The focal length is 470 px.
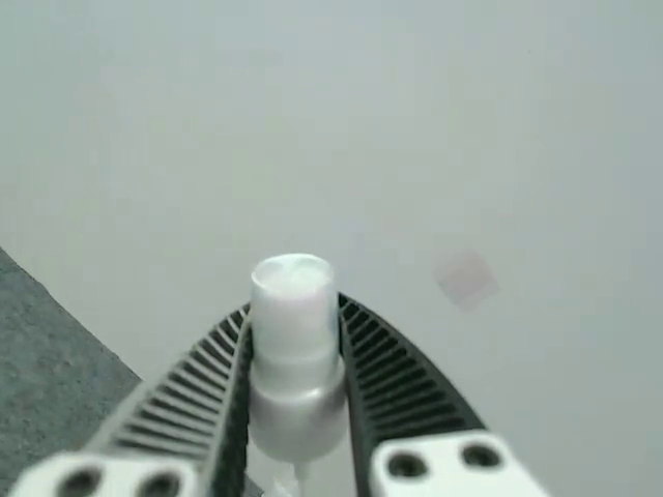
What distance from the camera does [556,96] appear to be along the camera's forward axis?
451mm

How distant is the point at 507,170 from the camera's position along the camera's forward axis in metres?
0.47

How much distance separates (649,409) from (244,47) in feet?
2.04

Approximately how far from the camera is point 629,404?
571 mm

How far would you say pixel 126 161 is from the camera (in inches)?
17.49

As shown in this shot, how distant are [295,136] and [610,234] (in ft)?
1.14

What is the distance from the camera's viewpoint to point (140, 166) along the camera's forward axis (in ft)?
1.47

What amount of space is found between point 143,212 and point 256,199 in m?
0.11

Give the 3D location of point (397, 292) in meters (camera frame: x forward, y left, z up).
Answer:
(0.505, -0.074, -0.042)

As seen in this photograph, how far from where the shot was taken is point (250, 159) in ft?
1.48

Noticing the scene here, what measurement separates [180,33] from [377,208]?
242mm

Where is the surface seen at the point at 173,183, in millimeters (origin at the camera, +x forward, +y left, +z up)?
(454, 151, 68)

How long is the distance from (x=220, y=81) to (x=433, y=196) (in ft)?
0.77

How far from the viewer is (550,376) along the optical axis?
0.55 m

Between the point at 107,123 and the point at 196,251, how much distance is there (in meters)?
0.14

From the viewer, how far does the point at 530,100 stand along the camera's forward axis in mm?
451

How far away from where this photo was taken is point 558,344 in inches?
21.17

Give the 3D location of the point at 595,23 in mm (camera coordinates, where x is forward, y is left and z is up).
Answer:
(431, -245, 212)
